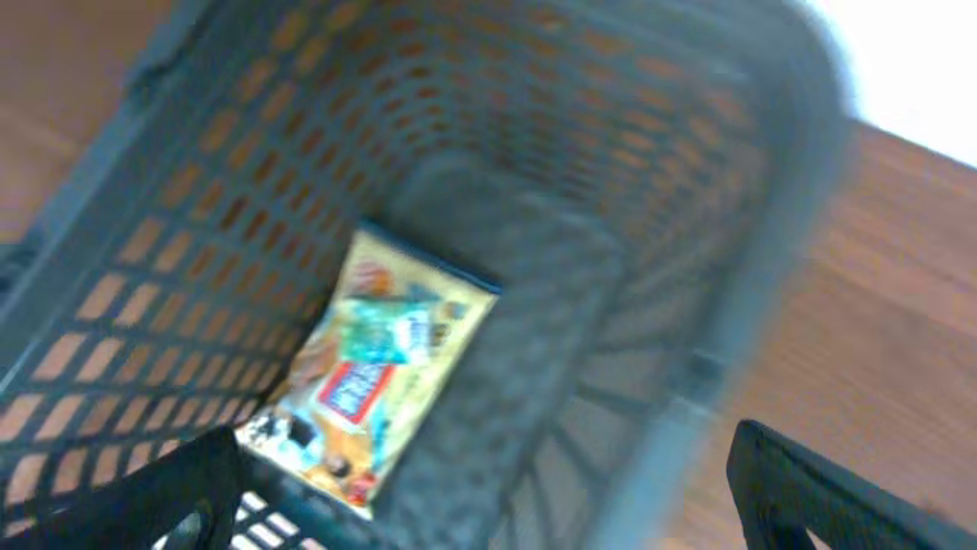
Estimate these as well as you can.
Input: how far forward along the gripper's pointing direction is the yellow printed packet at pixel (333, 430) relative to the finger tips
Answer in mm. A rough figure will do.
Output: 232 millimeters
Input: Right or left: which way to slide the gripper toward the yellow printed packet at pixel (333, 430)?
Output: Left
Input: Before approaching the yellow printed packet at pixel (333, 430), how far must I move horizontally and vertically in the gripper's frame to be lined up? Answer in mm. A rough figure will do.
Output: 126 millimeters left, 214 millimeters down
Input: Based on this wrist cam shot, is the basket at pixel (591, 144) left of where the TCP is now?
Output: No
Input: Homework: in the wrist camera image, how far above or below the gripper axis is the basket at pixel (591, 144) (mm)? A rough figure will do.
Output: 2 millimeters up
